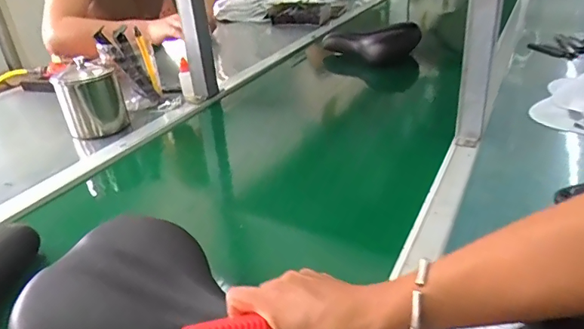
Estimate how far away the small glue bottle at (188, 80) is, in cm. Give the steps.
Opposite edges: (181, 58), (197, 103)
Actual size ≈ 10.0 cm
Apparent size = √((197 - 181)² + (103 - 58)²) = 48 px
Focal length ≈ 450 px
Depth = focal length × actual size / apparent size = 450 × 10.0 / 48 = 93.8 cm
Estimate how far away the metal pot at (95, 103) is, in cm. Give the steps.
Opposite edges: (75, 57), (107, 137)
Actual size ≈ 16.1 cm
Apparent size = √((107 - 75)² + (137 - 57)²) = 86 px
Depth = focal length × actual size / apparent size = 450 × 16.1 / 86 = 84.2 cm
